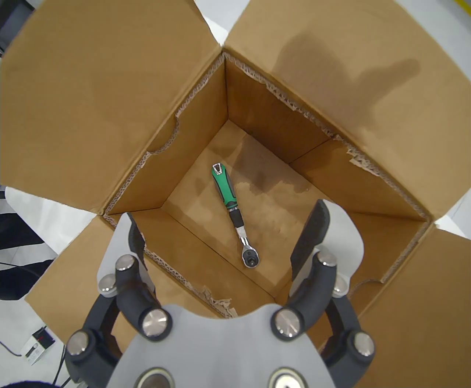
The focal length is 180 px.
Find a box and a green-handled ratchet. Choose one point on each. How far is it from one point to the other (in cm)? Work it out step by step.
Box: at (258, 110), depth: about 24.2 cm
Green-handled ratchet: at (234, 215), depth: about 32.2 cm
Difference in the image plane: about 15.8 cm
Depth difference = 32.2 - 24.2 = 8.0 cm
Straight-line distance = sqrt(difference in the image plane^2 + depth difference^2) = sqrt(15.8^2 + 8.0^2) = 17.7 cm
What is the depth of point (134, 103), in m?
0.160
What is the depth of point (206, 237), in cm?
34.5
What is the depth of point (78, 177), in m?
0.163
